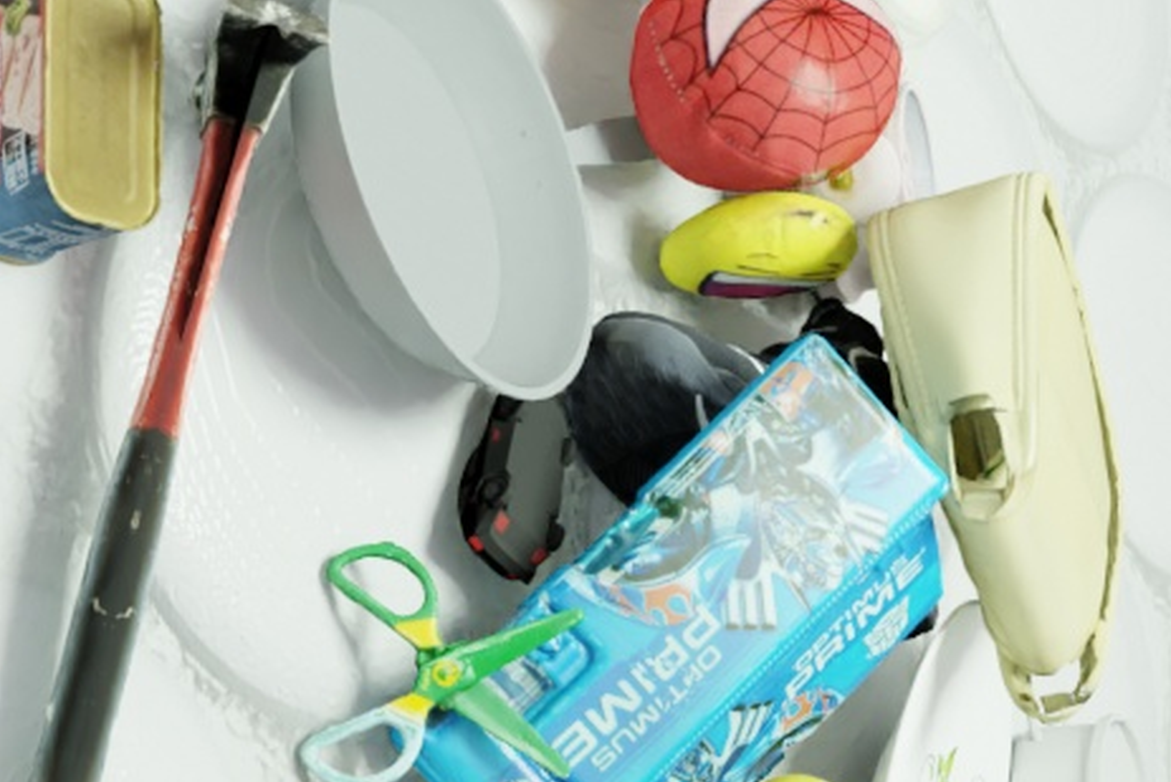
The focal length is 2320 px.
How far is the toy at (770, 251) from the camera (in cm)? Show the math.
Edges: (657, 259), (858, 237)
Physical size ≈ 9.5 cm
Apparent size = √((858 − 657)² + (259 − 237)²) = 202 px
Distance from the camera = focal length × physical size / apparent size = 2320 × 9.5 / 202 = 109.1 cm
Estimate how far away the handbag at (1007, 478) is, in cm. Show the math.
Edges: (955, 189), (1067, 712)
Physical size ≈ 25.1 cm
Apparent size = √((1067 − 955)² + (712 − 189)²) = 535 px
Distance from the camera = focal length × physical size / apparent size = 2320 × 25.1 / 535 = 108.8 cm
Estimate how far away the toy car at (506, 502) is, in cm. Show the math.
Edges: (519, 400), (504, 580)
Physical size ≈ 7.7 cm
Apparent size = √((519 − 504)² + (580 − 400)²) = 181 px
Distance from the camera = focal length × physical size / apparent size = 2320 × 7.7 / 181 = 98.7 cm
